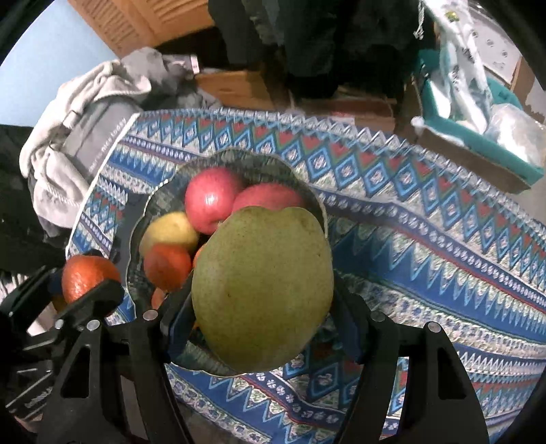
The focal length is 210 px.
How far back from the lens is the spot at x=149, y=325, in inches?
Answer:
2.7
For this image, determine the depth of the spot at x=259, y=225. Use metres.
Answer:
0.086
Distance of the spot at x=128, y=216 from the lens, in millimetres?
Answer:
311
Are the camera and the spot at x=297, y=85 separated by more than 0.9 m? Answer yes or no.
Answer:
no
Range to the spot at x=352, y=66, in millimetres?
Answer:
401
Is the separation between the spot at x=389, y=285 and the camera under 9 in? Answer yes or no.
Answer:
yes
